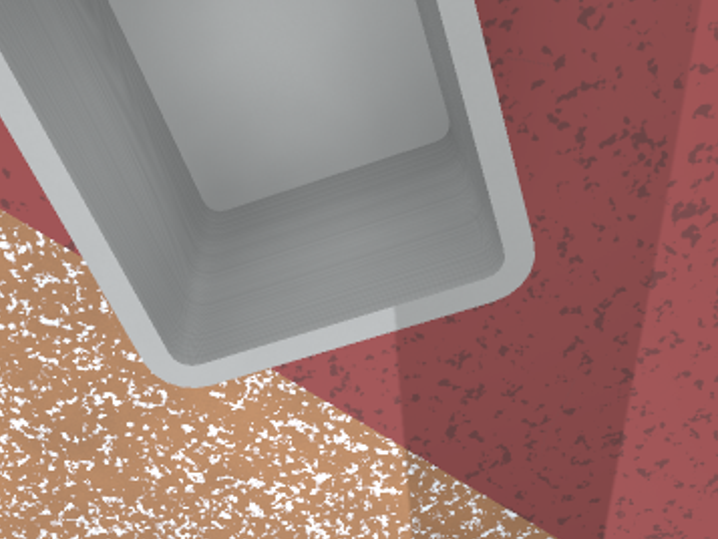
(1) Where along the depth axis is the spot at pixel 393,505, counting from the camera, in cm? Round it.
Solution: 29 centimetres
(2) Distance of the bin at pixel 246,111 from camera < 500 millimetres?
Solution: yes
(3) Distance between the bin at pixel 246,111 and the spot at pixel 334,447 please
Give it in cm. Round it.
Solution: 12 centimetres
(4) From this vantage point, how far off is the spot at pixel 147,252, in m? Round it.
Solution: 0.17 metres
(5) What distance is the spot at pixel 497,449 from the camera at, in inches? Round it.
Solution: 11 inches
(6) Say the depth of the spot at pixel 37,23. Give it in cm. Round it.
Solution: 15 centimetres
